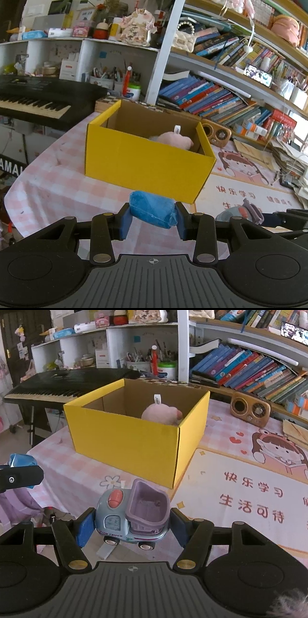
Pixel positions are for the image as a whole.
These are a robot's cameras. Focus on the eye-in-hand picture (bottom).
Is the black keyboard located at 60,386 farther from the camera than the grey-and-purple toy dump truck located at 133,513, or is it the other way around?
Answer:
The black keyboard.
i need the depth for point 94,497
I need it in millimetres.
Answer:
Approximately 320 millimetres.
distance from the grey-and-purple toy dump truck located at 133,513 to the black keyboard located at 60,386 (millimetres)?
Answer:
Approximately 913 millimetres.
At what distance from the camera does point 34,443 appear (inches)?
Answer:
Approximately 47.7 inches.
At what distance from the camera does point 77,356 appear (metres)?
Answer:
Approximately 1.046 metres.
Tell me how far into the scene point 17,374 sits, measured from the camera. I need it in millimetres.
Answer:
Approximately 1625 millimetres.
